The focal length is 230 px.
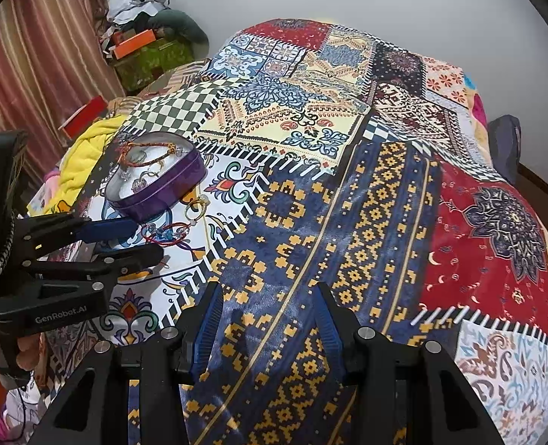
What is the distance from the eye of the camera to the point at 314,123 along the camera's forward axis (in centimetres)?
22.3

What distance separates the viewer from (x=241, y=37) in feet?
1.60

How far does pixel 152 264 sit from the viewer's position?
0.16 metres

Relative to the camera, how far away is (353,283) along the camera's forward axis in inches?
6.19

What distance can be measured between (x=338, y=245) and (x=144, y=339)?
163 mm

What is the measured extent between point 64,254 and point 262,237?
23.4cm

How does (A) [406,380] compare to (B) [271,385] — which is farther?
(B) [271,385]

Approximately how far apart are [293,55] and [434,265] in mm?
588

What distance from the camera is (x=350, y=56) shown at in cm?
47.0

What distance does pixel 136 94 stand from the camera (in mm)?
1365

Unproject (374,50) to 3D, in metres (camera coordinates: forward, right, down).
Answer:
(0.458, 0.276, -0.466)

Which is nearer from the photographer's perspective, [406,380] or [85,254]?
[406,380]

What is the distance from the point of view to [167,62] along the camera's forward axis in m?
1.20

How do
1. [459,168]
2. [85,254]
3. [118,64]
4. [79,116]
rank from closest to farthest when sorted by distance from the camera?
[85,254] → [459,168] → [79,116] → [118,64]

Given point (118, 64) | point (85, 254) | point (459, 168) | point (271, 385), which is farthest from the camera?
point (118, 64)

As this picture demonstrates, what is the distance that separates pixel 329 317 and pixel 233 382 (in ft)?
0.27

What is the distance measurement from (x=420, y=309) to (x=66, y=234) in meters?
0.27

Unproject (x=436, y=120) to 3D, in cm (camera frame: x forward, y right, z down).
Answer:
(37.2, 34.7, -21.9)

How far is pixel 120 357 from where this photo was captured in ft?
0.20

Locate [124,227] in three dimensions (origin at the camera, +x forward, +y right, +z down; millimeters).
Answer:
(176, -132, 3)

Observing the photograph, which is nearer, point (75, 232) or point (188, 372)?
point (188, 372)

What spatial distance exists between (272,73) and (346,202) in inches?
18.40

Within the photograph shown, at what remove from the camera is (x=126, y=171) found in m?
0.21
